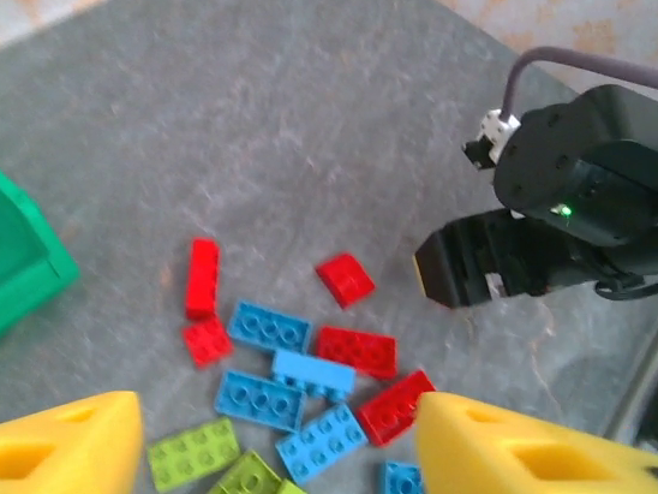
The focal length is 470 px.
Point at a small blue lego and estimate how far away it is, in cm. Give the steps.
Position in the image: (332, 435)
Edge pixels: (285, 466), (356, 422)
Apparent size = sqrt((356 - 285)**2 + (466 - 422)**2) = 84 px
Physical size ~ 6.3 cm
Distance = focal length * physical size / apparent size = 470 * 6.3 / 84 = 35.2 cm
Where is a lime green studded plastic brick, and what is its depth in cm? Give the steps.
Position in the image: (193, 453)
Edge pixels: (151, 470), (235, 437)
Apparent size = sqrt((235 - 151)**2 + (470 - 437)**2) = 90 px
Physical size ~ 6.4 cm
Distance = focal length * physical size / apparent size = 470 * 6.4 / 90 = 33.4 cm
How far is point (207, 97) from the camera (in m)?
0.530
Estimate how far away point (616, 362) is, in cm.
43.5
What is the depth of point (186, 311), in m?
0.386
